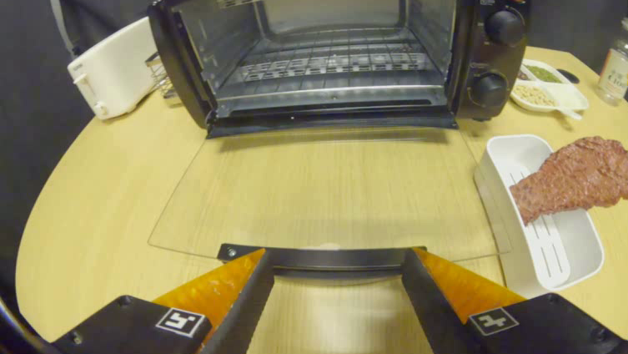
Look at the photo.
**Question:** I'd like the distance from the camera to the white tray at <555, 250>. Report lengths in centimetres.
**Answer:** 15.0 centimetres

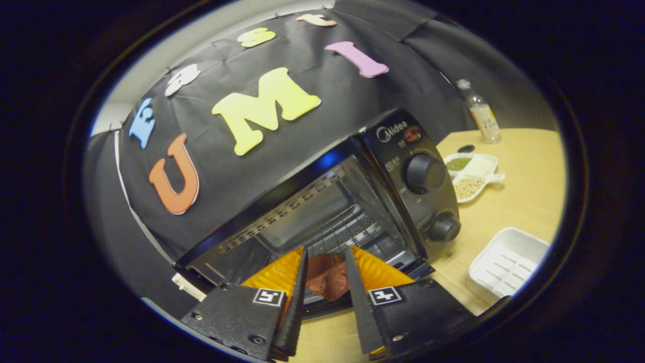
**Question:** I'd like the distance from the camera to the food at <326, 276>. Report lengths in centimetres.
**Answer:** 15.4 centimetres

